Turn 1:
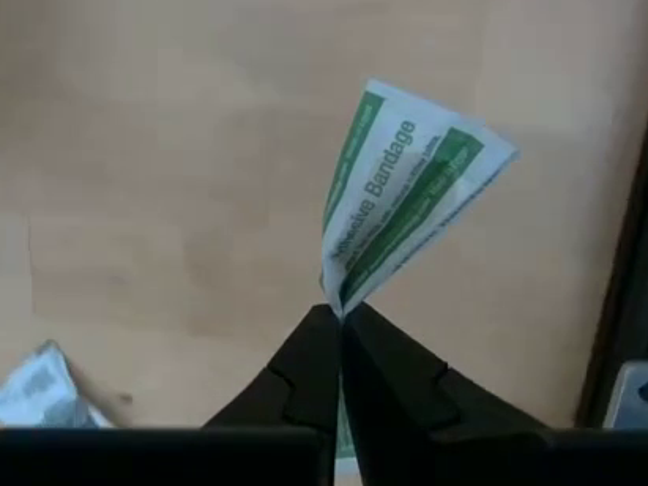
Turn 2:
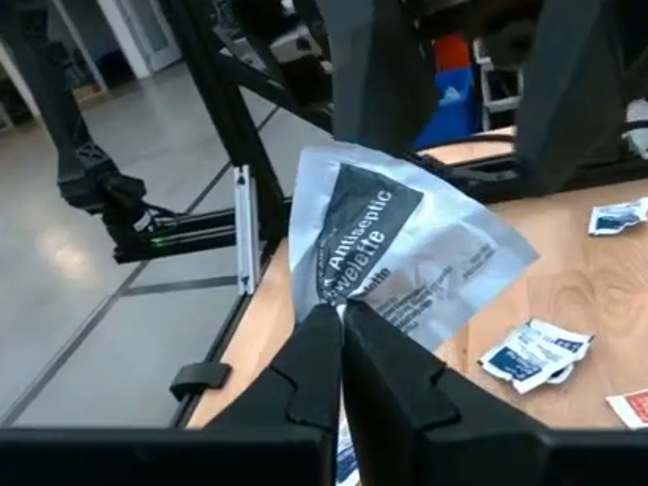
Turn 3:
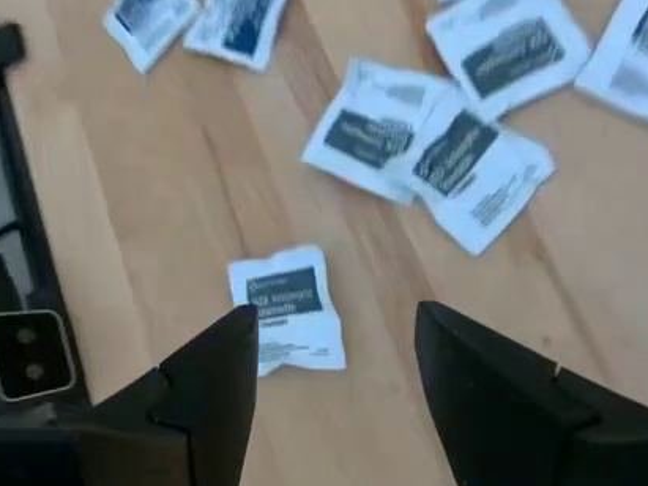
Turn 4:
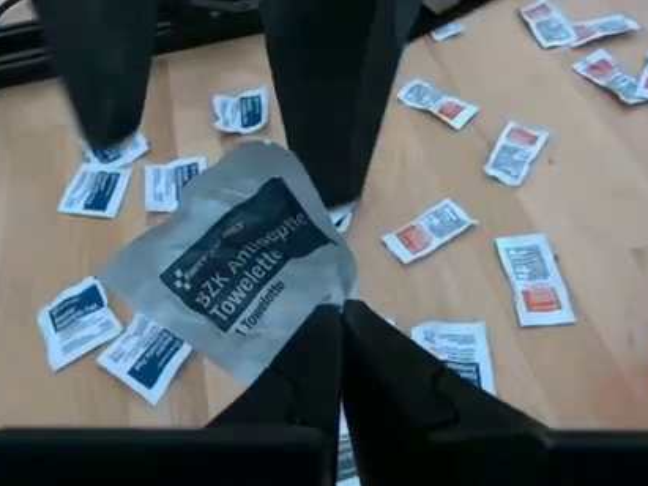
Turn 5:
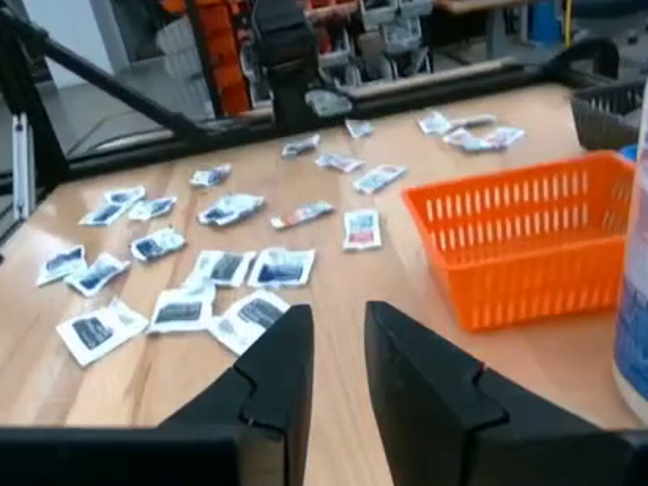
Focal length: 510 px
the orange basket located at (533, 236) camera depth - 391mm
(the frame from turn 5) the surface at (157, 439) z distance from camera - 34mm
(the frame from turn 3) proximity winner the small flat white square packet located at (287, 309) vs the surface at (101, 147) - The small flat white square packet located at (287, 309)
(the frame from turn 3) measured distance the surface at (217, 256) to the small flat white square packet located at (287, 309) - 46mm
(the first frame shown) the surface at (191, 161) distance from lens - 192mm
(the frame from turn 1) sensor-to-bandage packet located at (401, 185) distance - 103mm
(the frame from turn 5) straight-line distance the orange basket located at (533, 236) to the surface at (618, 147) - 139mm
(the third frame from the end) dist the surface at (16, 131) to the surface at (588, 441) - 333mm
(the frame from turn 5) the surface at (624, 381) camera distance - 247mm
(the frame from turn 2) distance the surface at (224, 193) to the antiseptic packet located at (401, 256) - 3331mm
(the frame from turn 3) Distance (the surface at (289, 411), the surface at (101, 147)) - 173mm
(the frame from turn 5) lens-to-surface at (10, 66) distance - 636mm
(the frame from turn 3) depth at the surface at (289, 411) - 230mm
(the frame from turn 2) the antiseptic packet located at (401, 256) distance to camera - 111mm
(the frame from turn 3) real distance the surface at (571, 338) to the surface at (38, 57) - 320mm
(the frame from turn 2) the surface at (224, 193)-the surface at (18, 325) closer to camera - The surface at (18, 325)
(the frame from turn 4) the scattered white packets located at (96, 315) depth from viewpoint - 325mm
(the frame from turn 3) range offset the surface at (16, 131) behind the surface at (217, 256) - 47mm
